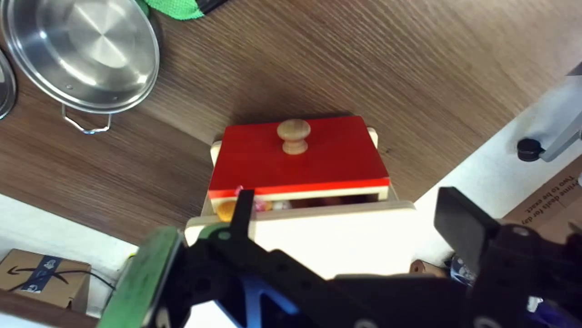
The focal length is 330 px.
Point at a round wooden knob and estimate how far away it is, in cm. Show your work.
Position in the image: (293, 130)
Opposite edges: (293, 119), (293, 154)
Apparent size = 154 − 119 = 35 px
Physical size ≈ 2.5 cm
Depth = focal length × physical size ÷ apparent size = 330 × 2.5 ÷ 35 = 23.6 cm
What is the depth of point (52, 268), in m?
1.423
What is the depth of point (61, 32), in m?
0.249
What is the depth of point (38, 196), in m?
0.341
